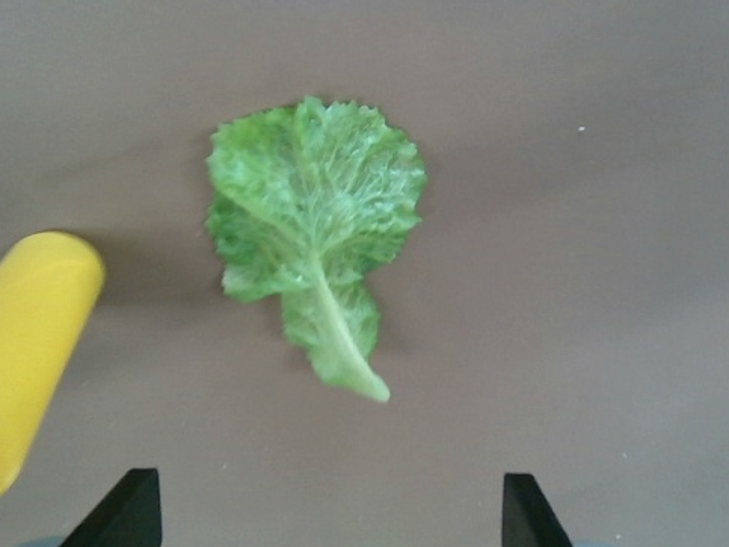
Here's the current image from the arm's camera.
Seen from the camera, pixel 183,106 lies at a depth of 28.6 centimetres.
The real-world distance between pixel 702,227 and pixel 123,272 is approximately 35.1 centimetres.
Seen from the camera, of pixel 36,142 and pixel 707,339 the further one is pixel 707,339.
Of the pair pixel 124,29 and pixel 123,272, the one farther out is pixel 123,272.
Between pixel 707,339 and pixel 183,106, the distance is 38.1 centimetres.
